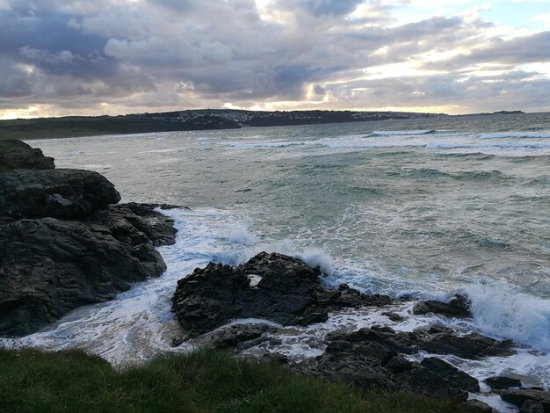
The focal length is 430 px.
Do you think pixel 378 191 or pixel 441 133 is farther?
pixel 441 133

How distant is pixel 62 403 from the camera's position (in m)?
4.99

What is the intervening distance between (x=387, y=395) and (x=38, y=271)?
386 inches

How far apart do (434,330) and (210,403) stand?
609 cm

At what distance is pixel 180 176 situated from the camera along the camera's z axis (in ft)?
134

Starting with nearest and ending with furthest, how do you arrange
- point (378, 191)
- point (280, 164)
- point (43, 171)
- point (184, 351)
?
point (184, 351), point (43, 171), point (378, 191), point (280, 164)

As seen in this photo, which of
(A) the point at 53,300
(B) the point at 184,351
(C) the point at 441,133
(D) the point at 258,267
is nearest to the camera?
(B) the point at 184,351

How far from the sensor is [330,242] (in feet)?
54.1

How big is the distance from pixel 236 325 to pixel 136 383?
14.9 ft

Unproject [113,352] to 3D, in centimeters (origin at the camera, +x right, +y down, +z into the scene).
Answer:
(-341, 310, 902)

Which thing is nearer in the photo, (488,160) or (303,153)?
(488,160)

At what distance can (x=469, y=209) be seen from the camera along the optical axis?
20.7m

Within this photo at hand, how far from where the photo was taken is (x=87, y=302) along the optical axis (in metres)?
11.7

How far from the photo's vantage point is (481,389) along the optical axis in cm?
774

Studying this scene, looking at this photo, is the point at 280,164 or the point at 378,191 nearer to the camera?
the point at 378,191

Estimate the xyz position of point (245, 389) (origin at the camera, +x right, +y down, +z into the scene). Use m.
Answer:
(-0.41, 2.54, 5.90)

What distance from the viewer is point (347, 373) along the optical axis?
7.23 metres

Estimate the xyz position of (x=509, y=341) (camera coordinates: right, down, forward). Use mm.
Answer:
(5217, 3005, 9492)

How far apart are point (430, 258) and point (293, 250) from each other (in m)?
4.69

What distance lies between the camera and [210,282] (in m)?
11.7

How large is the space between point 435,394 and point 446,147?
161 feet

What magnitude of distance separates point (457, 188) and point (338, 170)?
40.9 ft

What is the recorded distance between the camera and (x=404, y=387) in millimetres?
7371
